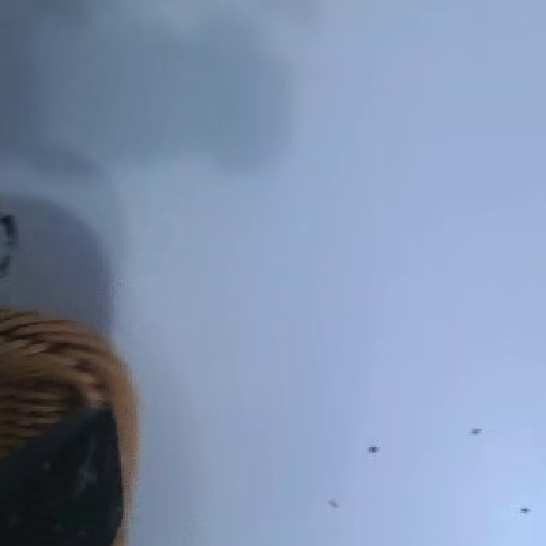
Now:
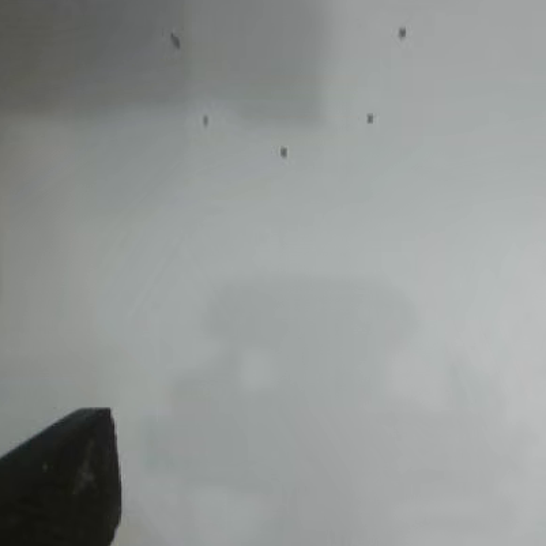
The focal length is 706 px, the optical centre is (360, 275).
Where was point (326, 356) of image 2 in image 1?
out of view
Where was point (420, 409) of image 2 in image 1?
out of view
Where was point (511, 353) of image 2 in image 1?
out of view
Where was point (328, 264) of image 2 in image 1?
out of view
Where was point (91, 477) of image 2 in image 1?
on the gripper
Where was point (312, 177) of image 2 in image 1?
out of view
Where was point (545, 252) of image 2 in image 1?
out of view
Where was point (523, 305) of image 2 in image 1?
out of view
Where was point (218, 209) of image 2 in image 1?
out of view
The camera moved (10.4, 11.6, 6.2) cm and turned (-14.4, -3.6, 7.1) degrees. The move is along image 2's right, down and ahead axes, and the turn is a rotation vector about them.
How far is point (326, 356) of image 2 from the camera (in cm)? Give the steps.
Same point in image 1: out of view, so can't triangulate
Estimated depth ~ 30.3 cm
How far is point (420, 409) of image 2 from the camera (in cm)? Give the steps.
Same point in image 1: out of view, so can't triangulate
Estimated depth ~ 30.9 cm
